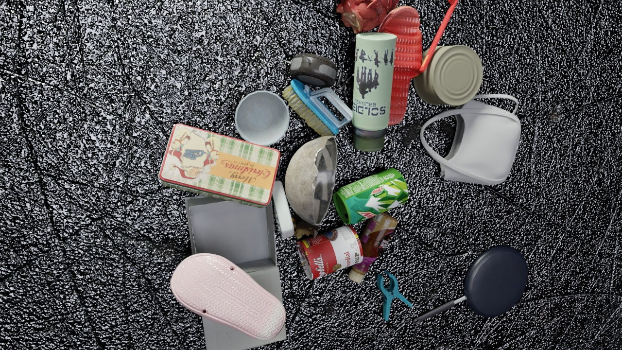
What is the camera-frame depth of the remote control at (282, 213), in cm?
88.0
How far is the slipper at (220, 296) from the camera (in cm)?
81.0
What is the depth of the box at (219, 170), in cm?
82.6
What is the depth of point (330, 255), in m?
0.906
